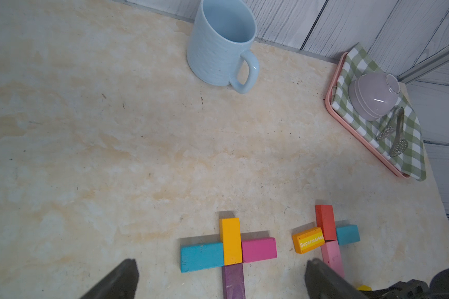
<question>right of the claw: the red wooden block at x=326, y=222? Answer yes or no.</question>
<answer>yes</answer>
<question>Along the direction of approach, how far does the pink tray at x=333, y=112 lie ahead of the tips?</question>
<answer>13.7 inches</answer>
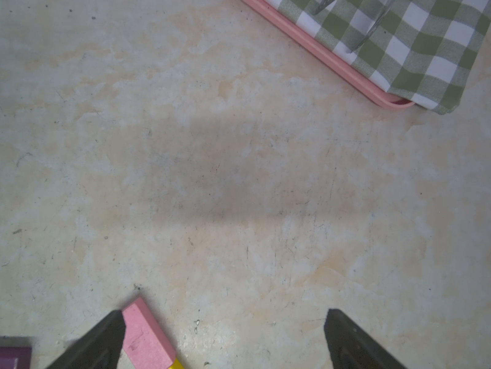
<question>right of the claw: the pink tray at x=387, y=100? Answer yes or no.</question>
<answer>yes</answer>
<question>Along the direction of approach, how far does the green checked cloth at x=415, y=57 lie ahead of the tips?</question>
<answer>7.7 inches</answer>
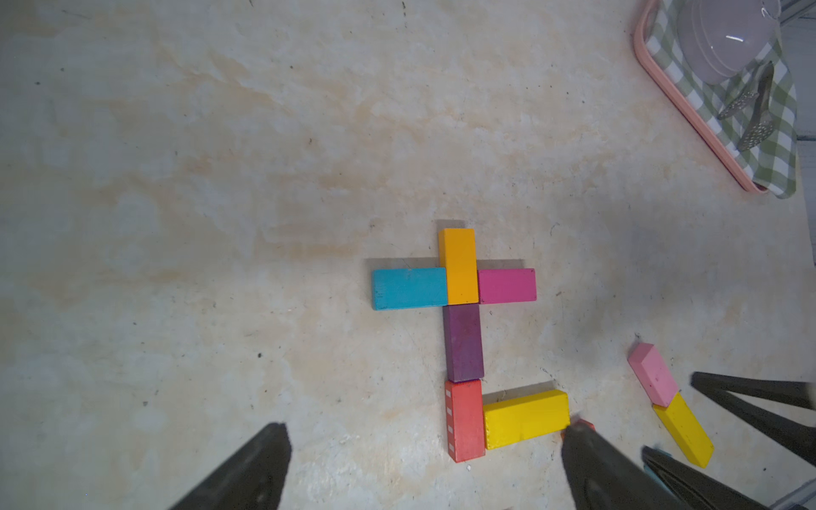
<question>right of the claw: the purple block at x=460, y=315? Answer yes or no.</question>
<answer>yes</answer>
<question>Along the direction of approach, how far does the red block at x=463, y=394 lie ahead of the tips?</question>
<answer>3.9 inches</answer>
